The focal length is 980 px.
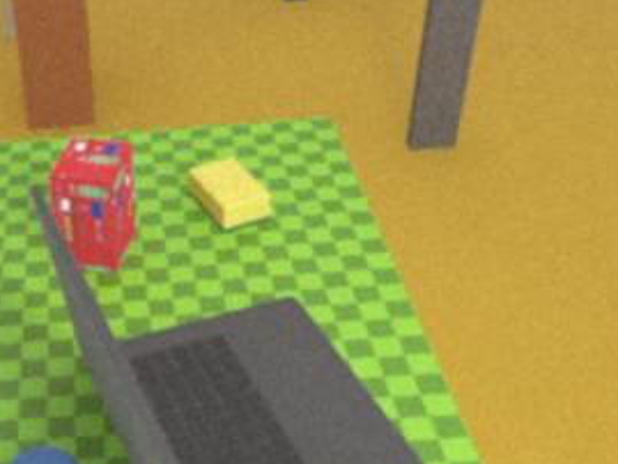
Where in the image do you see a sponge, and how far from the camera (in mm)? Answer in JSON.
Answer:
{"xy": [228, 196], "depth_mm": 1080}

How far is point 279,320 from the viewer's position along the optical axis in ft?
3.14

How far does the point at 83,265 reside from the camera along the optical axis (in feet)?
3.32

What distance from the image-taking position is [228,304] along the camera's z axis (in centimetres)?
99.0

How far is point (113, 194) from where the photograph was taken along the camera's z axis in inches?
37.82

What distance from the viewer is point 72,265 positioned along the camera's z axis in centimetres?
69.6

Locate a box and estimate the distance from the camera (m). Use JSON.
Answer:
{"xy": [95, 200], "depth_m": 0.960}

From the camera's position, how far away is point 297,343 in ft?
3.06

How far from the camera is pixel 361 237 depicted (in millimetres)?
1093

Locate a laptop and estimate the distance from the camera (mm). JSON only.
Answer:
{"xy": [253, 458], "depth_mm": 818}
